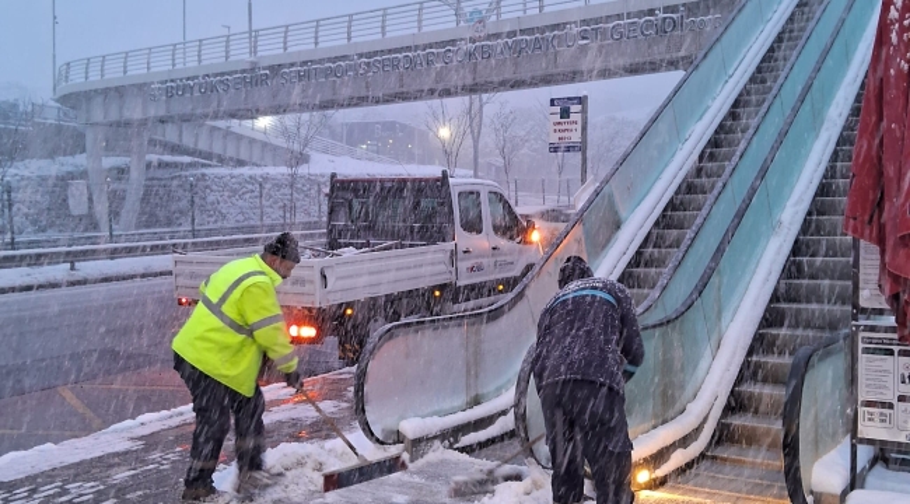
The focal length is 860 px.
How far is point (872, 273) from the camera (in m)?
4.46
